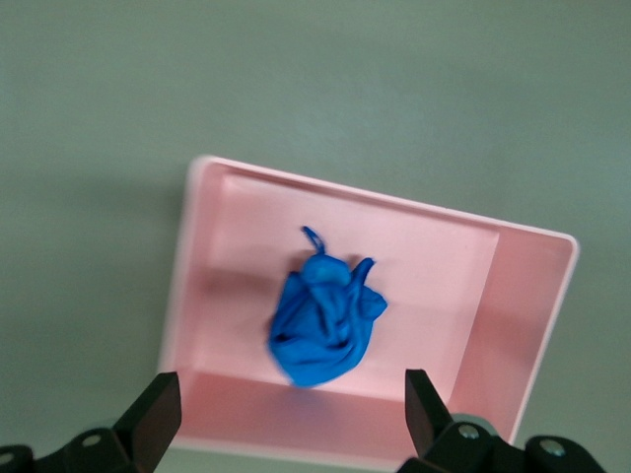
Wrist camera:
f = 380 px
For this image, determine the depth of the spot at pixel x=224, y=380.
40.5cm.
Does the spot at pixel x=545, y=116 fall at a range of less than 20cm from the camera?
No.
Where along the depth axis is the spot at pixel x=233, y=178, counting from the camera?
37.4cm.
How far off is the spot at pixel x=238, y=232 from whoever took this picture?
38.5cm.
